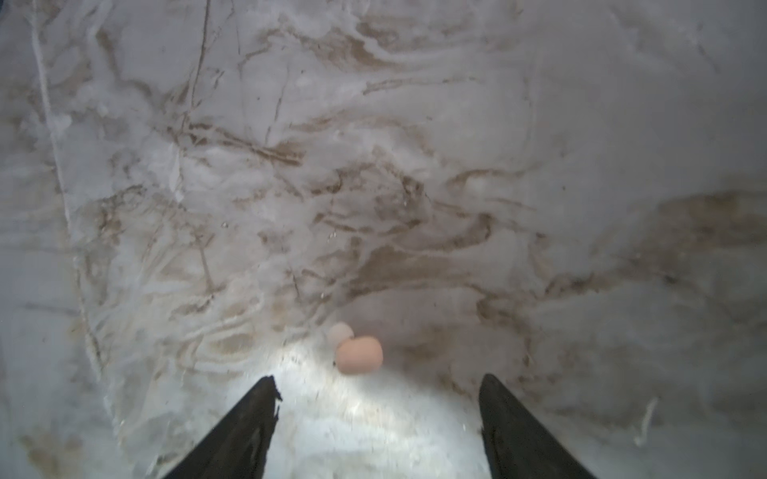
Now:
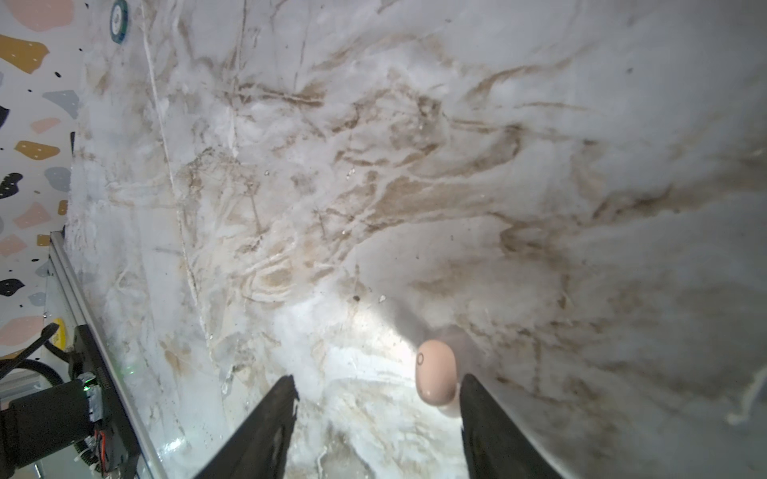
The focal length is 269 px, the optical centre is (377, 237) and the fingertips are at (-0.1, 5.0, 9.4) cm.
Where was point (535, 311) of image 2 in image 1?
[506, 370]
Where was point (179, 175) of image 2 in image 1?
[81, 212]
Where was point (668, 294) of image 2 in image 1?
[595, 352]
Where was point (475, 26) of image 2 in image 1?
[452, 128]
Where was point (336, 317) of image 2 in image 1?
[310, 385]
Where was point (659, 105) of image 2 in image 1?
[583, 215]
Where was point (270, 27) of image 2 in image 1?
[237, 74]
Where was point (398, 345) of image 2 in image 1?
[382, 410]
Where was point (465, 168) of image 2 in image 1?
[446, 244]
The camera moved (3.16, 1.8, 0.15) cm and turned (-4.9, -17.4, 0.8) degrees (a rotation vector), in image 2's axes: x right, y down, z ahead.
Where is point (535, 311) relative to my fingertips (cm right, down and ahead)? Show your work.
Match in image 1: (506, 370)
Lens distortion: small
With the camera's turn undone = (506, 370) rotated by (4.9, 17.4, -0.8) degrees = (621, 366)
Shift in x = 621 - 535 = 86 px
Pixels from centre = 621 - 377 = 244 px
Depth = (focal length * move right - pixels from centre * move ahead) / shift = (269 * 3.16 - 244 * 0.15) / 86 = (850.04 - 36.6) / 86 = 813.44 / 86 = 9.5 cm
Right of the camera = (x - centre x) * depth / focal length = (535 - 377) * 9.5 / 269 = 5.6 cm
Down from the camera = (y - centre y) * depth / focal length = (311 - 237) * 9.5 / 269 = 2.6 cm
From the fingertips = (right, down, depth) - fingertips = (5.6, 2.6, 9.5) - (-0.1, 5.0, 9.4) = (5.7, -2.4, 0.1) cm
If I closed now, would that point be between the fingertips? no
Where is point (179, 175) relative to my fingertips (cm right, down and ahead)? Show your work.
Match in image 1: (81, 212)
Lens distortion: small
With the camera's turn undone = (81, 212) rotated by (4.9, 17.4, -0.8) degrees = (218, 199)
Shift in x = 218 - 179 = 39 px
Pixels from centre = 218 - 377 = -159 px
Depth = (focal length * move right - pixels from centre * move ahead) / shift = (269 * 3.16 - (-159) * 0.15) / 39 = (850.04 - (-23.85)) / 39 = 873.89 / 39 = 22.4 cm
Right of the camera ~ -16.6 cm
Down from the camera ~ -4.9 cm
From the fingertips = (right, down, depth) - fingertips = (-16.6, -4.9, 22.4) - (-0.1, 5.0, 9.4) = (-16.5, -9.9, 13.0) cm
If I closed now, would that point be between the fingertips? no
